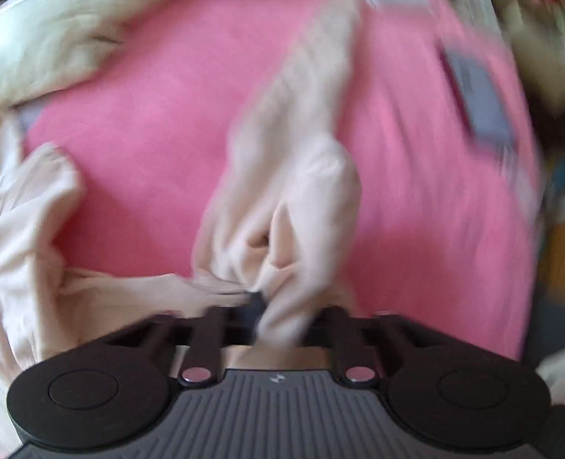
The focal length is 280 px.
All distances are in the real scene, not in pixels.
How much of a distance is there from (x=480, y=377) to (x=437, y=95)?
0.239 meters

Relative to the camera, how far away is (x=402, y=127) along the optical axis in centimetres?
18.7

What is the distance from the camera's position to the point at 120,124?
174mm

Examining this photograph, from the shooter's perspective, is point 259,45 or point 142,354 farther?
point 259,45

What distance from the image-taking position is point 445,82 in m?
0.208

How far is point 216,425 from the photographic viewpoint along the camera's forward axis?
4.3 centimetres

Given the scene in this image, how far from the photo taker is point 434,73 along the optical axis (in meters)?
0.209

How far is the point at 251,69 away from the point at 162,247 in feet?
0.502

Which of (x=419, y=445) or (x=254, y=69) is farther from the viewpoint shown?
(x=254, y=69)

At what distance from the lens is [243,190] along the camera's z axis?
14.9cm

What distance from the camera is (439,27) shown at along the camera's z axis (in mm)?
237

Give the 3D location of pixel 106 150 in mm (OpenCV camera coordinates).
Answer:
(-129, -58, 167)

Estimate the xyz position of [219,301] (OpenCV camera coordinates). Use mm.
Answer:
(-31, 36, 132)

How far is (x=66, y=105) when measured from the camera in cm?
17.4

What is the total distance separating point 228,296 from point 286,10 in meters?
0.278

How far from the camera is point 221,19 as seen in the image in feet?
0.696

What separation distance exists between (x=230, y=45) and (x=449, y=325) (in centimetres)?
28.1

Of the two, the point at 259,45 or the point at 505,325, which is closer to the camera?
the point at 505,325

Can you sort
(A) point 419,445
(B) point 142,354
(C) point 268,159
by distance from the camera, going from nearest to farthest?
1. (A) point 419,445
2. (B) point 142,354
3. (C) point 268,159

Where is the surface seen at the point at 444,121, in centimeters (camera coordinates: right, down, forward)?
(13.8, -9.1, 19.4)

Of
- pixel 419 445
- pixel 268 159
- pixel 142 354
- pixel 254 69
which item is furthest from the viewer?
pixel 254 69

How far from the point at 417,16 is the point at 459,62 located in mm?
86

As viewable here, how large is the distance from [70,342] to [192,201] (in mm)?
115
